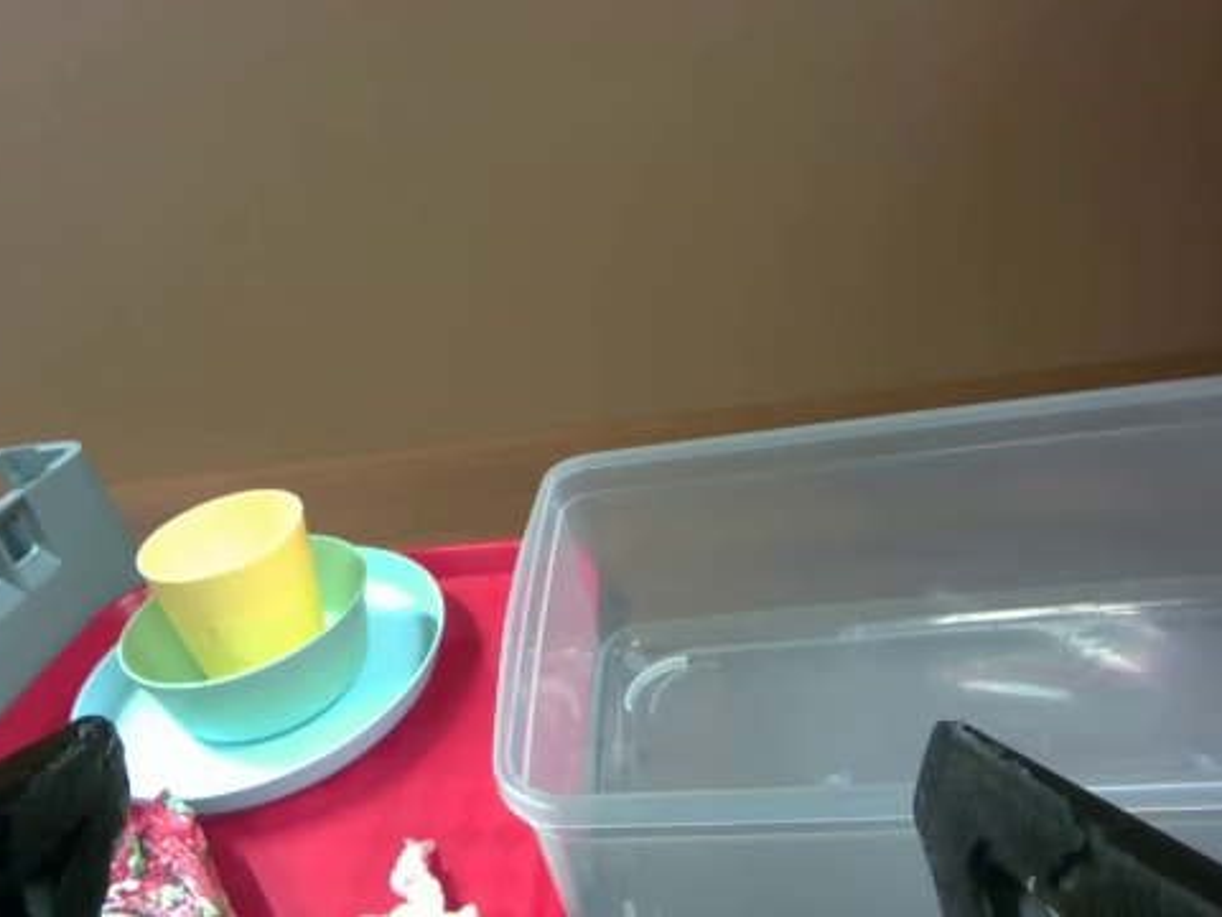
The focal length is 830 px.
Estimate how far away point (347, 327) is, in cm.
62.3
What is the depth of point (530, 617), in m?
0.261
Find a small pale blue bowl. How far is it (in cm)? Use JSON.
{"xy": [260, 701], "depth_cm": 35.2}
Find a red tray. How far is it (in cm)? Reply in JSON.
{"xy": [306, 852], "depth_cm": 31.6}
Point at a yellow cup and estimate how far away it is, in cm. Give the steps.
Pixel: (227, 561)
Endpoints: (164, 609), (312, 554)
Apparent span = √((312 - 164)² + (609 - 554)²) = 158 px
Real span ≈ 6.5 cm
Depth = focal length · real span / apparent span = 830 · 6.5 / 158 = 34.1 cm
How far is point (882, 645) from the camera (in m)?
0.352
